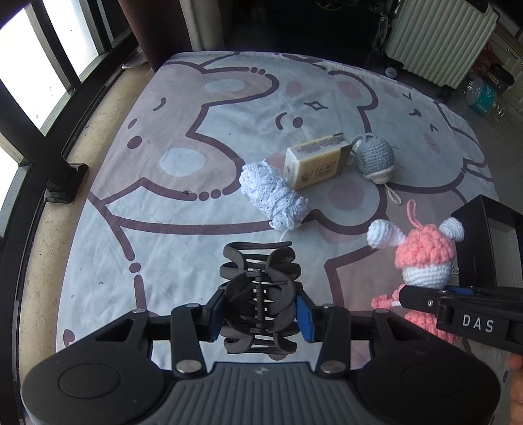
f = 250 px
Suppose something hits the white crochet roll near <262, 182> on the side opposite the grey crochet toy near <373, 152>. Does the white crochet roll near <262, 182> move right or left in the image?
Right
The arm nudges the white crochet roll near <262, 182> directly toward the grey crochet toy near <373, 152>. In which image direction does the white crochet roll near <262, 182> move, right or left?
Right
